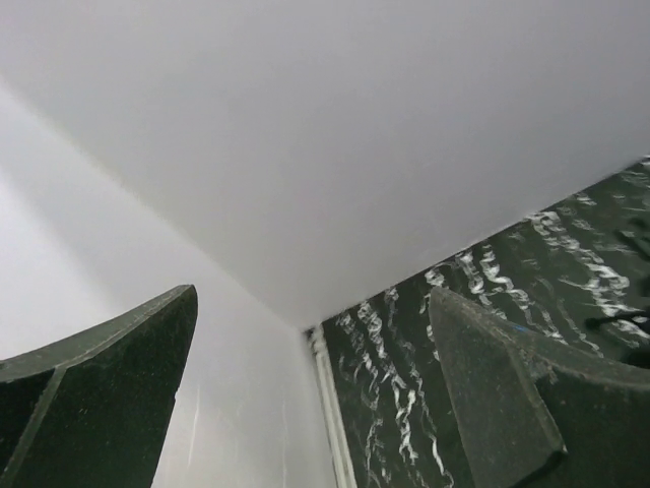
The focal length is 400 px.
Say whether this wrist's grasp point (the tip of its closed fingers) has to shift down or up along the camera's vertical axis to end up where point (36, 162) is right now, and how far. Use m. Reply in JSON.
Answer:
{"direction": "up", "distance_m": 0.120}

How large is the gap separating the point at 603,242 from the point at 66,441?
826 mm

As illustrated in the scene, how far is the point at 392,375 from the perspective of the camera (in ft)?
2.45

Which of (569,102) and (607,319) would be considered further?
(569,102)

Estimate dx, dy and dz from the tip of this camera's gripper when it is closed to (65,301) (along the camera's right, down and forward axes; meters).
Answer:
(-0.263, 0.039, 0.265)

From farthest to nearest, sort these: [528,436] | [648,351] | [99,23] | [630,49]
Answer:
[630,49] → [648,351] → [99,23] → [528,436]

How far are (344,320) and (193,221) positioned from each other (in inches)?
15.61

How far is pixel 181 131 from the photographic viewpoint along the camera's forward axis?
0.58m

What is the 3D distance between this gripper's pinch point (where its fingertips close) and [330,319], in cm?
77.1

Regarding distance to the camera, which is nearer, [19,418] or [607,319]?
[19,418]

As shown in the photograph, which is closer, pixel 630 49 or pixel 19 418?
pixel 19 418

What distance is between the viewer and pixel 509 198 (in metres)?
0.77

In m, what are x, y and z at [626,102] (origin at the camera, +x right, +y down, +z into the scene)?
(0.528, -0.248, 0.672)

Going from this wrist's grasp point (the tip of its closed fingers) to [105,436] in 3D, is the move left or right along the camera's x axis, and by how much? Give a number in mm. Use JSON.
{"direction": "left", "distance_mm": 45}

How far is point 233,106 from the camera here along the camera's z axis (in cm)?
57.4

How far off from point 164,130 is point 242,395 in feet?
1.35

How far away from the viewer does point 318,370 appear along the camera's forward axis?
2.802 feet

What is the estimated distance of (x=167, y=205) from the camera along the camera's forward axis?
658 millimetres

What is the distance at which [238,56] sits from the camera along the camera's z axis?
53.2cm

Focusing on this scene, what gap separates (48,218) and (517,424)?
509 millimetres

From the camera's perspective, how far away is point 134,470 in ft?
0.33

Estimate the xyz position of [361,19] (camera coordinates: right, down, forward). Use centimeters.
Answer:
(5.9, -30.5, 53.0)

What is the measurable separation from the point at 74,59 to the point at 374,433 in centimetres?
72.6

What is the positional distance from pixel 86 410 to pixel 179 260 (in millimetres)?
584

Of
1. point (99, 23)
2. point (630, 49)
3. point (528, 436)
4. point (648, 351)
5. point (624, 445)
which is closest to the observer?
point (624, 445)

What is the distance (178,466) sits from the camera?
0.44m

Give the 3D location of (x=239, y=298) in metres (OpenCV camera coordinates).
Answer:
(-0.148, 0.096, 0.751)
